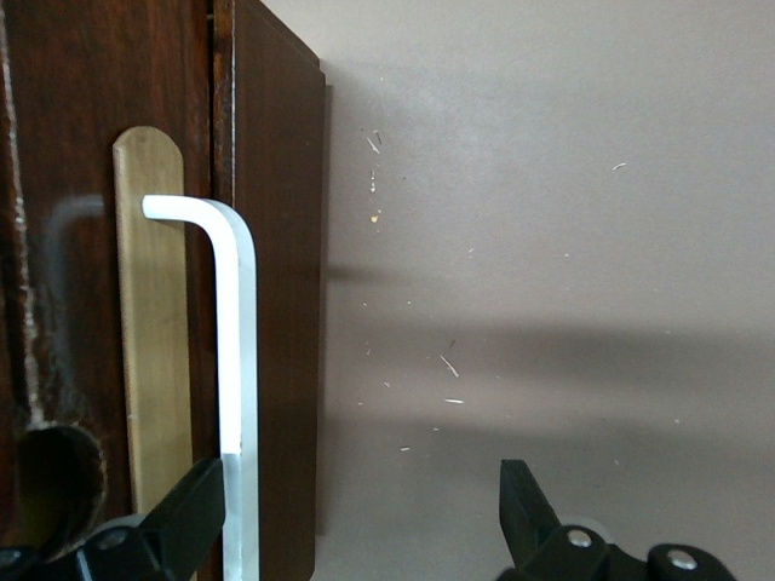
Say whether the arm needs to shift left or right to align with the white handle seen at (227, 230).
left

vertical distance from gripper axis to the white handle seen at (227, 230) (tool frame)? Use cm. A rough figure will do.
up: 8 centimeters

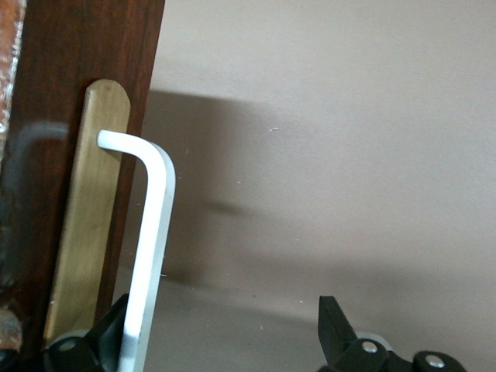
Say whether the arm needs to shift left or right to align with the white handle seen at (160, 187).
left

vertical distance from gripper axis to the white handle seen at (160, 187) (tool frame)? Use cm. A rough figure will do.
up: 7 centimeters

